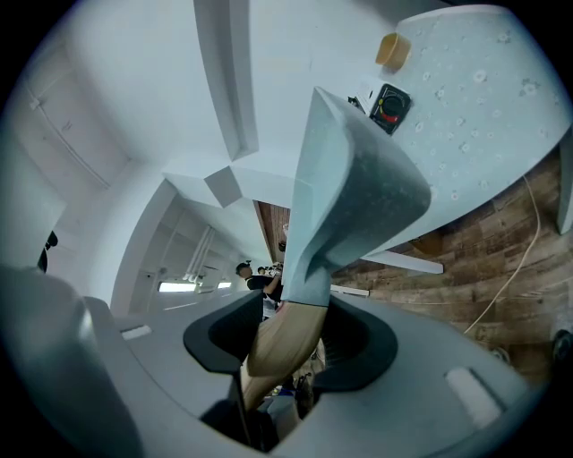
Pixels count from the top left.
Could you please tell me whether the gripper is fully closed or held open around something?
The gripper is held partly open around an object between its black fingers.
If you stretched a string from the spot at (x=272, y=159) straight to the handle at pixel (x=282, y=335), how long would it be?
94.9 centimetres
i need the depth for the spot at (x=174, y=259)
222.6 centimetres
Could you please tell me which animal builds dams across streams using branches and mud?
Beavers build dams across streams using branches and mud.
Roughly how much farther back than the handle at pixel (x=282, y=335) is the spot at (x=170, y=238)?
199.8 centimetres
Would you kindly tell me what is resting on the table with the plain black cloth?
The table covering is actually pale with a floral pattern, and a dark device with a round dial and a yellowish-orange container are on it.
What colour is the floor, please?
The floor is brown, with a wood-plank look.
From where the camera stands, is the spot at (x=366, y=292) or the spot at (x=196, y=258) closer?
The spot at (x=366, y=292)
